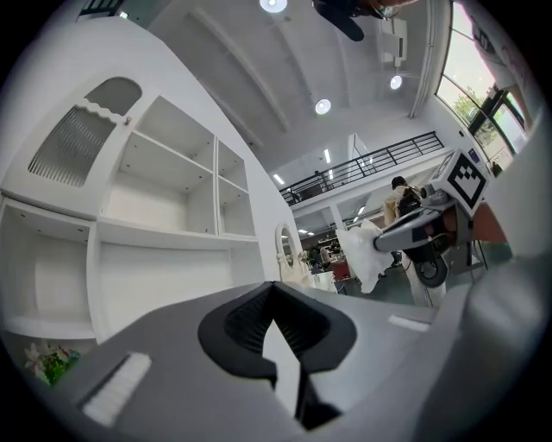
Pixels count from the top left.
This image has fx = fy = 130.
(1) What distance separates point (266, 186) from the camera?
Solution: ~1.915 meters.
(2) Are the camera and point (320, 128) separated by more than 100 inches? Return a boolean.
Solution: True
